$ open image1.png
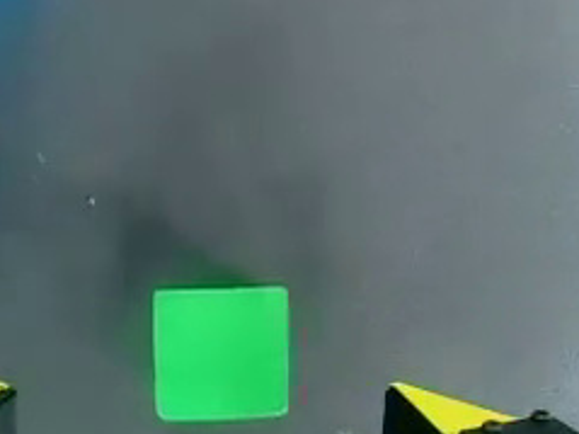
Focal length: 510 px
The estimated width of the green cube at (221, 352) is 29mm.
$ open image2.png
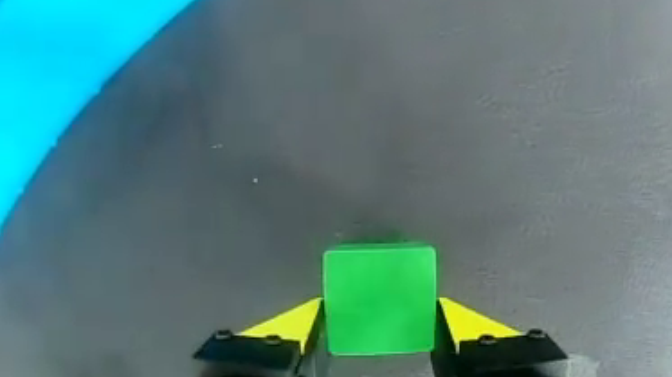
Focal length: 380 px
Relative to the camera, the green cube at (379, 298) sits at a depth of 93mm.
